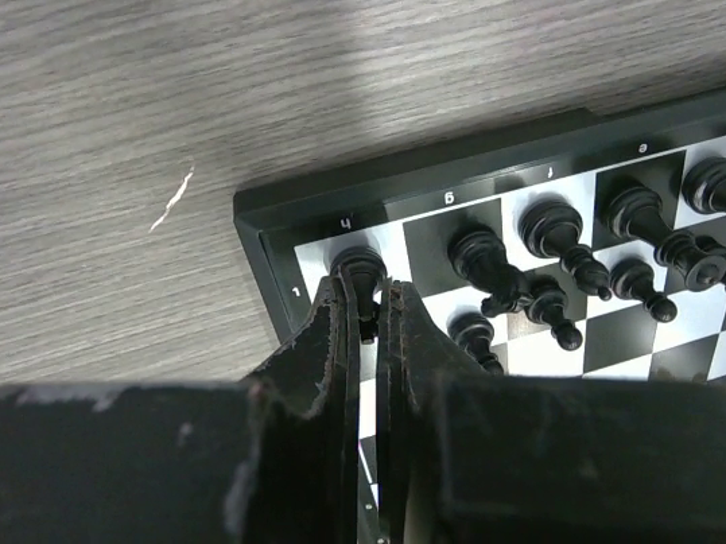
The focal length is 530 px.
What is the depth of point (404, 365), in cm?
8.2
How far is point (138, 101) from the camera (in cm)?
14.0
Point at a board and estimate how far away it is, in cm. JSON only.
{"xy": [402, 204], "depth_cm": 15.5}
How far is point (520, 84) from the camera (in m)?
0.16
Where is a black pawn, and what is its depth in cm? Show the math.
Position in the image: (632, 278)
Opposite edges: (613, 268), (676, 307)
Size in pixels = sqrt((676 - 613)^2 + (307 - 268)^2) = 74 px
True size: about 2.3 cm
Depth = focal length * true size / size in pixels = 530 * 2.3 / 74 = 16.5 cm
